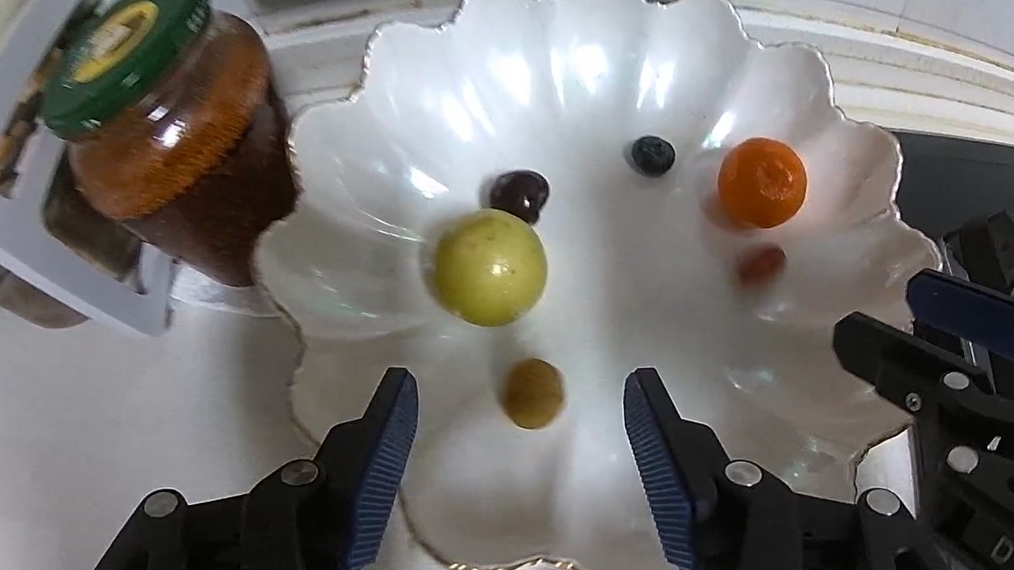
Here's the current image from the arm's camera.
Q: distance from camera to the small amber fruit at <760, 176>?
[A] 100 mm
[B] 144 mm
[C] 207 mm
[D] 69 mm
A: [C]
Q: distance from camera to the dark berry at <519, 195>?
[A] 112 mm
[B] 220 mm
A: [B]
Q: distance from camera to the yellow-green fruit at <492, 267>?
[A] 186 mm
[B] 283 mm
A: [A]
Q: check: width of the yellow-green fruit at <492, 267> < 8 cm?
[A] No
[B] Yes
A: [B]
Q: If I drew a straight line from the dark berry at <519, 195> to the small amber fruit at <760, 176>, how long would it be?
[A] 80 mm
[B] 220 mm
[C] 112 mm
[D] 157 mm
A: [C]
